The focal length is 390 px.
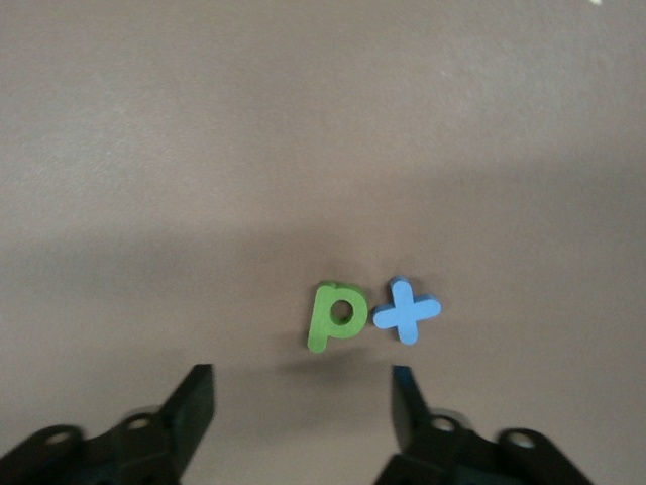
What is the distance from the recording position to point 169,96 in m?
0.167

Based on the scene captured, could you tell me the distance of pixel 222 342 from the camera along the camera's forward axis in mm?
187

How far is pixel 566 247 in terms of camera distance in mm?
173

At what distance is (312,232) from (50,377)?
0.493ft

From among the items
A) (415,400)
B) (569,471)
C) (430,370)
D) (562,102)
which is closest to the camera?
(569,471)

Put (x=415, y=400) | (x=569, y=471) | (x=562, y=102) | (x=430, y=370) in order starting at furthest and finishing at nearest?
(x=430, y=370)
(x=562, y=102)
(x=415, y=400)
(x=569, y=471)

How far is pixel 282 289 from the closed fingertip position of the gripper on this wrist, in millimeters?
47

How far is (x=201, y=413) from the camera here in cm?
14.0

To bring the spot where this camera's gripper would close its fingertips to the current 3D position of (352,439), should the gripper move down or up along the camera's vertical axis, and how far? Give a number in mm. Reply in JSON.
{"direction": "down", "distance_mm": 34}

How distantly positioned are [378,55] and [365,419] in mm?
168

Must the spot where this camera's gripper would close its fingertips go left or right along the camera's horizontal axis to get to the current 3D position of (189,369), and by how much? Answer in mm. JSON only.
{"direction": "left", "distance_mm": 57}

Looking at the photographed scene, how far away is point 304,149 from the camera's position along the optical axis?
0.169 meters

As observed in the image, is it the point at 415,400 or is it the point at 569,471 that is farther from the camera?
the point at 415,400

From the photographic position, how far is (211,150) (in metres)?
0.170

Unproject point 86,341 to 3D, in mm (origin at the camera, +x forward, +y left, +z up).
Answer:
(189, 117, -46)

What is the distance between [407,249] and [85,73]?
159 millimetres

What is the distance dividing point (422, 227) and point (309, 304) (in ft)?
0.204

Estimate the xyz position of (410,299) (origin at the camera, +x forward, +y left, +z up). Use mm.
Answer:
(174, -37, -24)

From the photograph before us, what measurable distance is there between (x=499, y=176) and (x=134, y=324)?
181mm

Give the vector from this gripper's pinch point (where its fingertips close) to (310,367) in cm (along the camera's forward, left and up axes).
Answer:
(2.4, -0.3, 0.4)

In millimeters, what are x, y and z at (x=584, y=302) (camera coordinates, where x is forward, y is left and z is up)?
(178, -119, -26)

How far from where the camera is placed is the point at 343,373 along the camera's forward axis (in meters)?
0.188

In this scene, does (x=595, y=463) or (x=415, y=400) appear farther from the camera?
(x=595, y=463)

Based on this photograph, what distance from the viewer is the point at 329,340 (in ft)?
0.609

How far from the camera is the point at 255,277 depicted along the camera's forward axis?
0.593ft

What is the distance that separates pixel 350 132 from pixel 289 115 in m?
0.027
